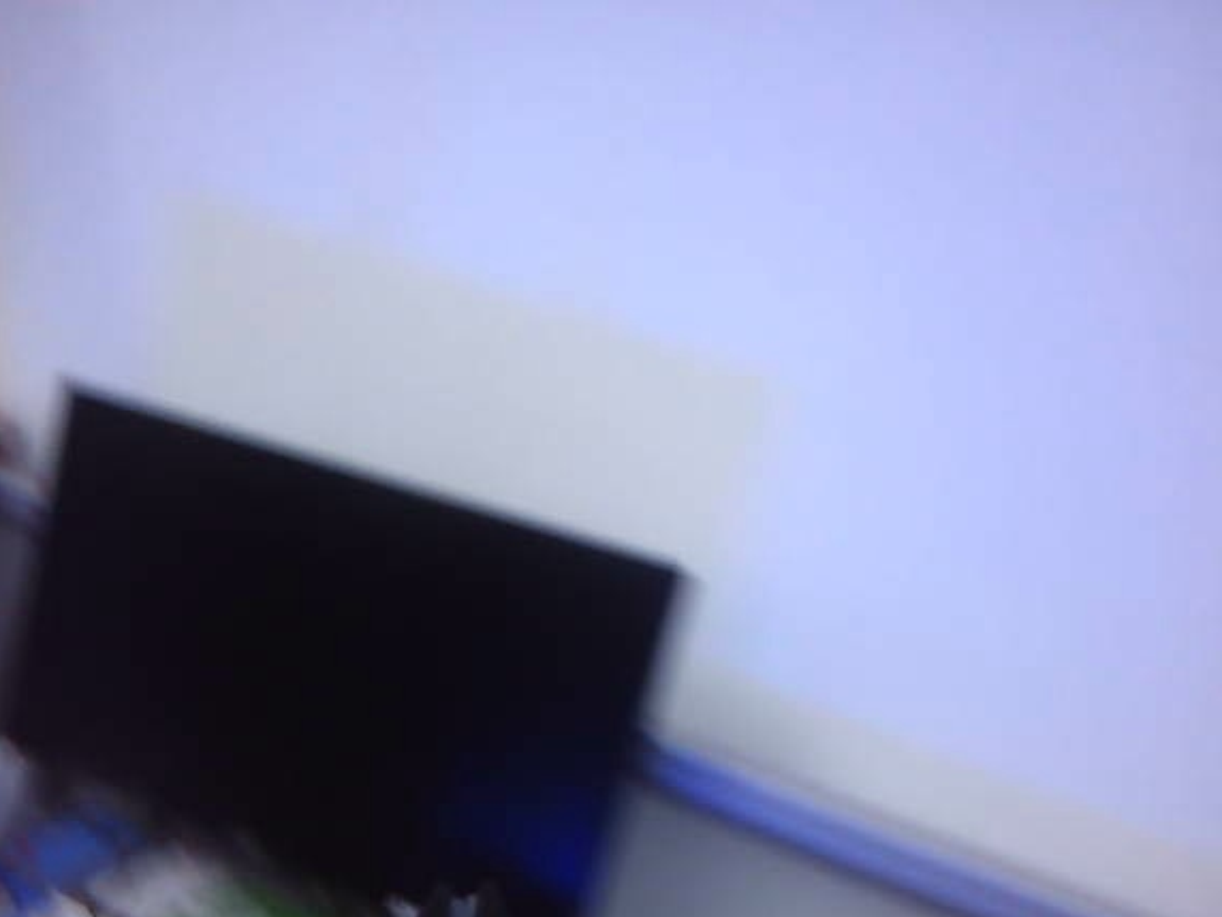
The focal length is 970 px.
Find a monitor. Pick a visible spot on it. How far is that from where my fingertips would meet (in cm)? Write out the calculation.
Where the fingertips would meet: pixel (462, 888), depth ≈ 9.6 cm
Monitor: pixel (338, 665), depth ≈ 70.4 cm
Ahead = object depth − fingertip depth = 70.4 − 9.6 = 60.8 cm
Right of the fingertips ≈ -14.6 cm
Down from the fingertips ≈ 7.6 cm
Distance = √(ahead² + right² + down²) = √(60.8² + (-14.6)² + 7.6²) = 63.0 cm
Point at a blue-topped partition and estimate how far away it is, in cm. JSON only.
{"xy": [904, 858], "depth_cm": 66.8}
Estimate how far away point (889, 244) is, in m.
0.652
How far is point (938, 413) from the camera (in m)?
0.654
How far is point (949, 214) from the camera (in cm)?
63.7
